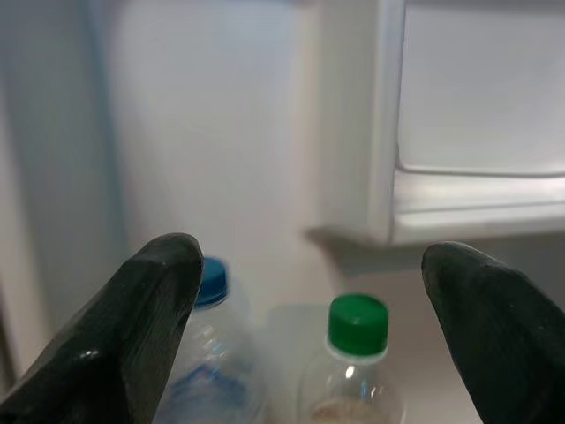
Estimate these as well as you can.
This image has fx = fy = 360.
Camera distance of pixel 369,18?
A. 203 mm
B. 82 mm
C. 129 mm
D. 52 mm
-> C. 129 mm
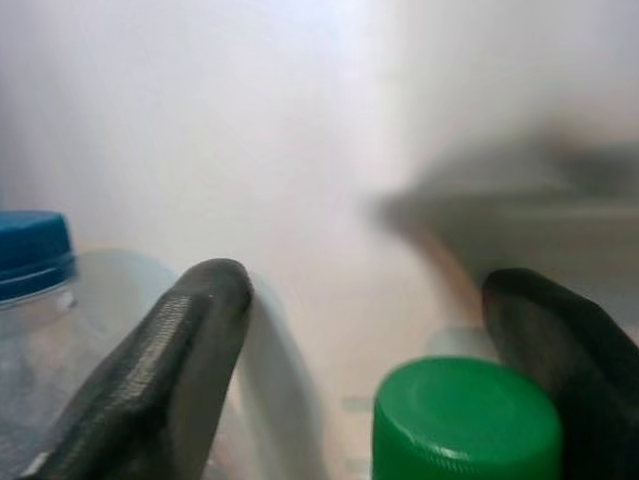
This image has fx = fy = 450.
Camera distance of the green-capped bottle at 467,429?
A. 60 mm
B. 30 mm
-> A. 60 mm
